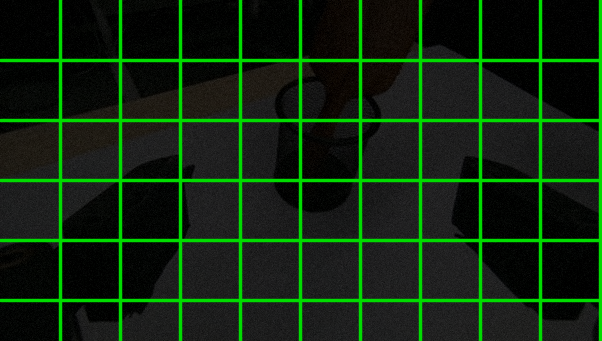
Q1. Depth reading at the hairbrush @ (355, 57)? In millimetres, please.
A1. Its depth is about 260 mm.

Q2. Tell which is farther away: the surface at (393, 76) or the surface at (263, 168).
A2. It would be the surface at (263, 168).

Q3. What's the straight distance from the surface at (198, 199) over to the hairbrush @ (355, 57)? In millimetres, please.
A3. Approximately 196 mm.

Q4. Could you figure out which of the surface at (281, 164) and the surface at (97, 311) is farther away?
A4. the surface at (281, 164)

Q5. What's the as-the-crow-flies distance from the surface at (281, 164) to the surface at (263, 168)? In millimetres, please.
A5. My estimate is 54 mm.

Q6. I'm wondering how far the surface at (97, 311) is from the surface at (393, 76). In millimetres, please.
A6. My estimate is 256 mm.

